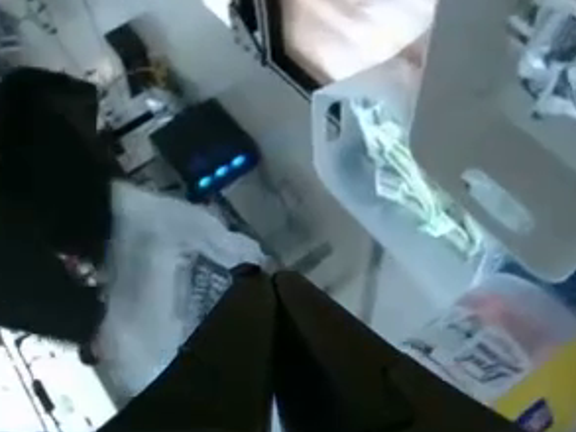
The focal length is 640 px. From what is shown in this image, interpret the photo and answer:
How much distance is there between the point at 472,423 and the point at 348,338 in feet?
0.07

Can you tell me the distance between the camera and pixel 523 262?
42.8 centimetres

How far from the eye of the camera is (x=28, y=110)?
197 mm

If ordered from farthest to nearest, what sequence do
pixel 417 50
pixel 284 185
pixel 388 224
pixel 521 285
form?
pixel 284 185 → pixel 388 224 → pixel 417 50 → pixel 521 285

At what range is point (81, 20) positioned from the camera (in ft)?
15.84

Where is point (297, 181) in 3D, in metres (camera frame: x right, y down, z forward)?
(0.045, -0.198, 3.618)

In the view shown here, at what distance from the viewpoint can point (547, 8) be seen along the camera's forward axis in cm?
37.2

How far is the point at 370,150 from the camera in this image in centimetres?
60.1

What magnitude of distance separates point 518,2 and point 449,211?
0.636 feet

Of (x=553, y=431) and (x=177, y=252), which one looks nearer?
(x=177, y=252)

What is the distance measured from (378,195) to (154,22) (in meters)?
3.86

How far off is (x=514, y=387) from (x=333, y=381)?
0.38 m

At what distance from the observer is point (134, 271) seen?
0.589 ft

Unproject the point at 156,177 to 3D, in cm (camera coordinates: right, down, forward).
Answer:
(-84.4, -24.6, 398.7)

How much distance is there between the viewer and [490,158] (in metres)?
0.47

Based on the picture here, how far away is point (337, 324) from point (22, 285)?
0.08 metres

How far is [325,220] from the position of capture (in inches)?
141.72

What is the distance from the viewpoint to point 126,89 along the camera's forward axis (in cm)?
454.0

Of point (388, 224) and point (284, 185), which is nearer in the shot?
point (388, 224)

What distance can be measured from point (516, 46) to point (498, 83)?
0.04 meters

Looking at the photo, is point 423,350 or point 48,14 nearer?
point 423,350

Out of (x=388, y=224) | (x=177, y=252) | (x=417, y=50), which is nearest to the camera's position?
(x=177, y=252)

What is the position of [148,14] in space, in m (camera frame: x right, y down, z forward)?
(-0.935, -1.346, 4.127)
